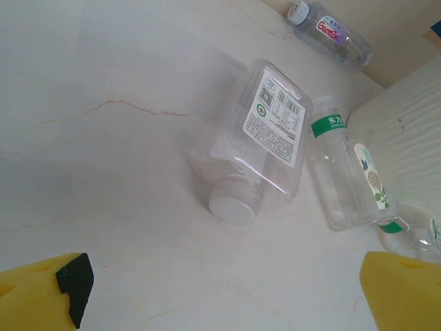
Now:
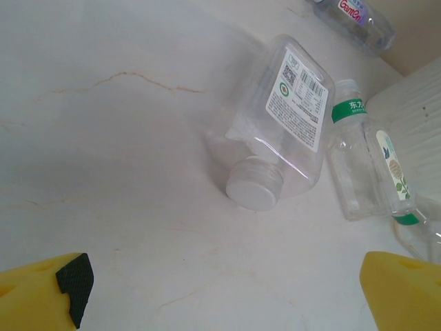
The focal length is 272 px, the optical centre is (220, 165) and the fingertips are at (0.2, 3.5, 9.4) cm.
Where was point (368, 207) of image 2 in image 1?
[352, 217]
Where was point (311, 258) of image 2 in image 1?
[297, 269]
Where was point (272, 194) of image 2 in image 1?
[251, 209]
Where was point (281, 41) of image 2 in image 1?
[258, 65]
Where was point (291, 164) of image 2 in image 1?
[268, 180]
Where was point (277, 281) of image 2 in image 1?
[263, 292]
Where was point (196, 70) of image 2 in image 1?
[179, 95]
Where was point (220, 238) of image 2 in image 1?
[205, 252]
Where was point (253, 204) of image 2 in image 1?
[235, 219]
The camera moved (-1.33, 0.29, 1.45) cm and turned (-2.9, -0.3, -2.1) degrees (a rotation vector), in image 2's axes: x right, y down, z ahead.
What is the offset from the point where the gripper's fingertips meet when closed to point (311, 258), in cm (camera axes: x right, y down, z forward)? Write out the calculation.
Match in image 1: (297, 269)
Lens distortion: small, but the shift is too small to rely on once the turn is undone
Depth by eye ~ 25.3 cm
Right of the camera ~ 8.5 cm
Down from the camera ~ 8.8 cm
From the fingertips = (right, down, depth) - fingertips = (8.5, 8.8, 25.3) - (0.2, 3.5, 9.4) = (8.3, 5.3, 15.9) cm
Is that point where the fingertips would close? no
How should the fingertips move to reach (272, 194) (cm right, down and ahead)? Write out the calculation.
Match in image 1: (251, 209)
Lens distortion: small
With the camera's turn undone = (251, 209) rotated by (2.9, 0.3, 2.1) degrees = (251, 196)
Parallax in x = 251 - 272 = -21 px
Pixels from centre = 251 - 220 = 31 px
Depth = (focal length * move right - pixels from centre * move ahead) / parallax = (272 * (-1.33) - 31 * 1.45) / (-21) = (-361.76 - 44.95) / (-21) = -406.71 / (-21) = 19.4 cm
Right of the camera = (x - centre x) * depth / focal length = (272 - 220) * 19.4 / 272 = 3.7 cm
Down from the camera = (y - centre y) * depth / focal length = (194 - 165) * 19.4 / 272 = 2.1 cm
From the fingertips = (right, down, depth) - fingertips = (3.7, 2.1, 19.4) - (0.2, 3.5, 9.4) = (3.5, -1.4, 10.0) cm
Is that point where the fingertips would close? no
